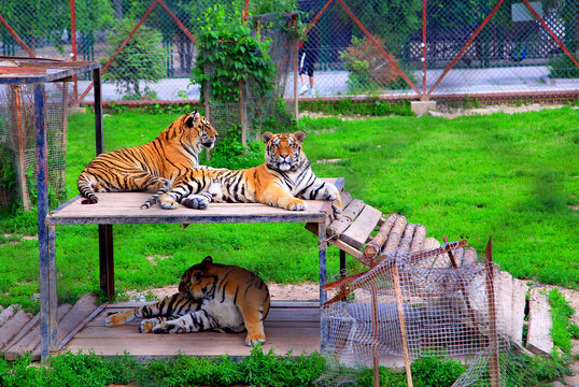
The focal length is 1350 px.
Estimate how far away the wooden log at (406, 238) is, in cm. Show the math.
Opposite edges: (410, 223), (403, 251)
Real size ≈ 24.2 cm
Size in pixels = √((410 - 403)² + (251 - 223)²) = 29 px
Depth = focal length × real size / size in pixels = 1350 × 24.2 / 29 = 1126.6 cm
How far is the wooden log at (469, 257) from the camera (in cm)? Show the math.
Opposite edges: (469, 246), (469, 264)
Real size ≈ 14.4 cm
Size in pixels = 264 - 246 = 18 px
Depth = focal length × real size / size in pixels = 1350 × 14.4 / 18 = 1080.0 cm
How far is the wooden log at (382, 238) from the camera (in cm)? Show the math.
Opposite edges: (396, 214), (366, 257)
Real size ≈ 40.1 cm
Size in pixels = √((396 - 366)² + (257 - 214)²) = 52 px
Depth = focal length × real size / size in pixels = 1350 × 40.1 / 52 = 1041.1 cm
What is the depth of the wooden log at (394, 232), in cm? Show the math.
Opposite edges: (403, 216), (387, 254)
Real size ≈ 33.0 cm
Size in pixels = √((403 - 387)² + (254 - 216)²) = 41 px
Depth = focal length × real size / size in pixels = 1350 × 33.0 / 41 = 1086.6 cm
